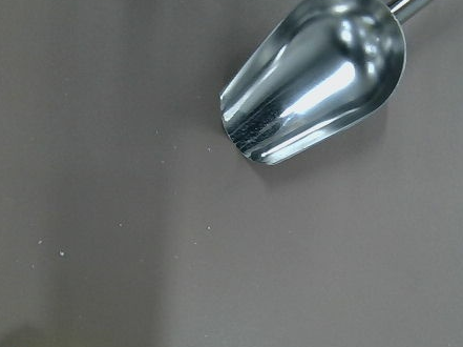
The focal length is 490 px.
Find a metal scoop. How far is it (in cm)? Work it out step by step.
Location: (328, 67)
Edges: (301, 3), (391, 94)
Apparent size = sqrt((391 - 301)^2 + (94 - 3)^2) = 128 px
Real size: about 9.5 cm
Depth = focal length * real size / apparent size = 490 * 9.5 / 128 = 36.4 cm
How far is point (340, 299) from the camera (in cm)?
39.6
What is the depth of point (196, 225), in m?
0.392
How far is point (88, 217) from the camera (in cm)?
38.9
